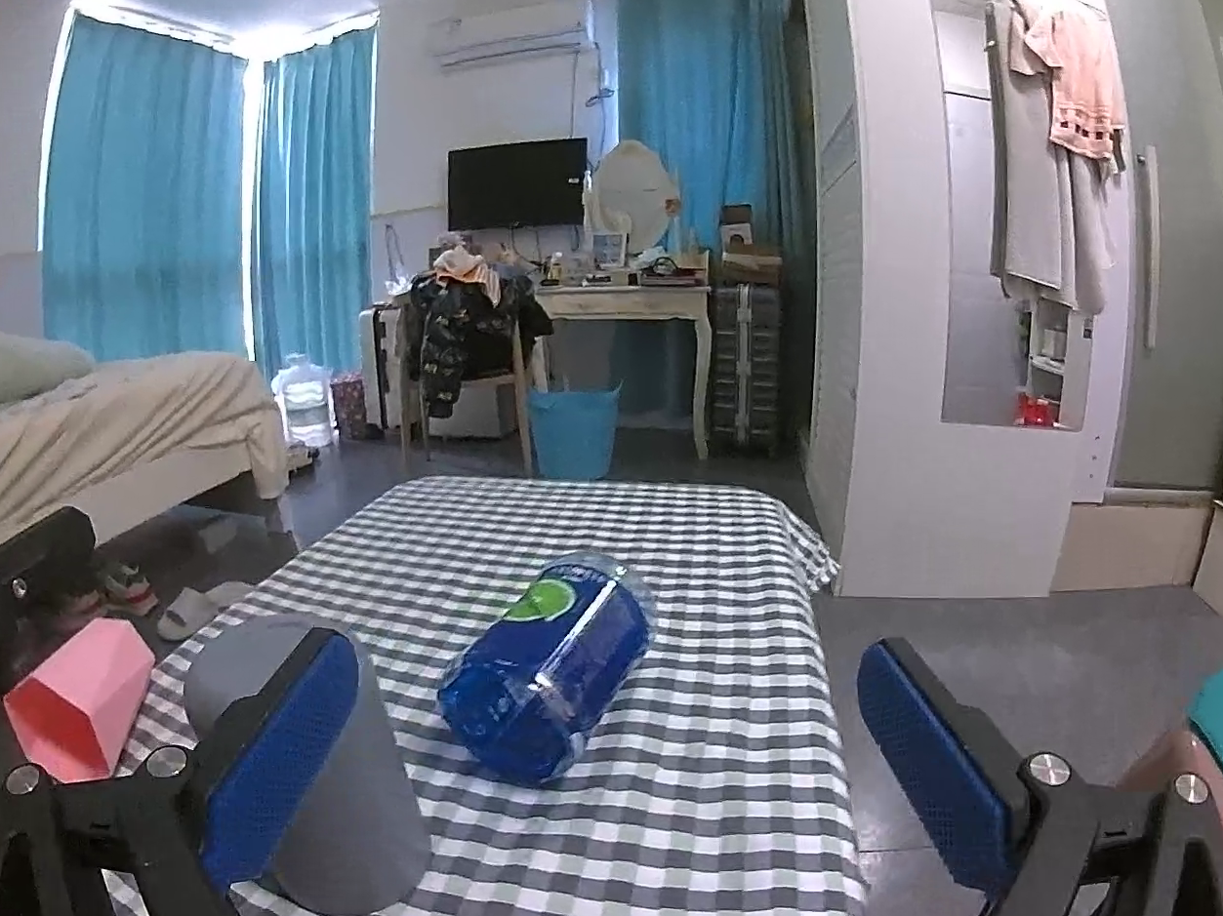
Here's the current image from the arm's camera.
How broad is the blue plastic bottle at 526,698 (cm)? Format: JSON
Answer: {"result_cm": 6.0}
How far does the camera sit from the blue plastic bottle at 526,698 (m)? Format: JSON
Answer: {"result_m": 0.218}
